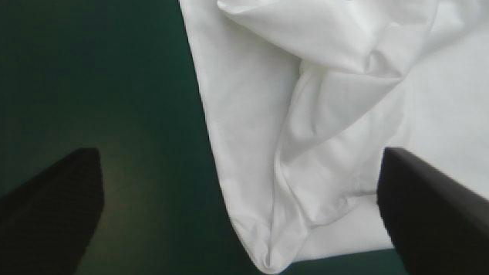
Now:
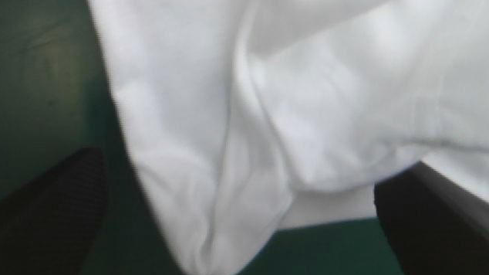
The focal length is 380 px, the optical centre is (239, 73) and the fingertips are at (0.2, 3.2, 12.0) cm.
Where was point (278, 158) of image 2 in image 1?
[298, 211]
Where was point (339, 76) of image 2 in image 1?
[323, 171]
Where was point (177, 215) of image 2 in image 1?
[252, 240]
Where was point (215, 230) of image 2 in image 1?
[271, 248]
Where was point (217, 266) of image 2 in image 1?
[274, 265]
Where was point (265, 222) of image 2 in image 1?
[295, 243]
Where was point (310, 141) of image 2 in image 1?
[313, 201]
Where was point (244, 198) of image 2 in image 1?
[284, 232]
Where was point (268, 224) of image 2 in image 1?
[296, 243]
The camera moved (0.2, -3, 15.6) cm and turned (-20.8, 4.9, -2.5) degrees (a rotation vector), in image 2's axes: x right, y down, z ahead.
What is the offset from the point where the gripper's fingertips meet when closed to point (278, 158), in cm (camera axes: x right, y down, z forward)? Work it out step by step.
In image 1: (298, 211)
Lens distortion: small
With the camera's turn undone = (298, 211) rotated by (20.8, -4.9, 2.5) degrees = (259, 68)
Shift in y = 68 - 158 = -90 px
Pixels from centre = 68 - 73 = -5 px
Depth = (focal length * move down - pixels from centre * move ahead) / shift = (380 * (-3) - (-5) * 15.6) / (-90) = (-1140 - (-78)) / (-90) = -1062 / (-90) = 11.8 cm
Right of the camera = (x - centre x) * depth / focal length = (278 - 239) * 11.8 / 380 = 1.2 cm
Down from the camera = (y - centre y) * depth / focal length = (158 - 73) * 11.8 / 380 = 2.6 cm
Offset = (right, down, depth) - fingertips = (1.2, 2.6, 11.8) - (0.2, 3.2, 12.0) = (1.0, -0.6, -0.2) cm
Between the fingers? yes
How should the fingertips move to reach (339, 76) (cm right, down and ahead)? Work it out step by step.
In image 1: (323, 171)
Lens distortion: small
With the camera's turn undone = (323, 171) rotated by (20.8, -4.9, 2.5) degrees = (286, 33)
Shift in x = 286 - 339 = -53 px
Pixels from centre = 286 - 239 = 47 px
Depth = (focal length * move right - pixels from centre * move ahead) / shift = (380 * 0.2 - 47 * 15.6) / (-53) = (76 - 733.2) / (-53) = -657.2 / (-53) = 12.4 cm
Right of the camera = (x - centre x) * depth / focal length = (339 - 239) * 12.4 / 380 = 3.3 cm
Down from the camera = (y - centre y) * depth / focal length = (76 - 73) * 12.4 / 380 = 0.1 cm
Offset = (right, down, depth) - fingertips = (3.3, 0.1, 12.4) - (0.2, 3.2, 12.0) = (3.1, -3.1, 0.4) cm
Between the fingers? no
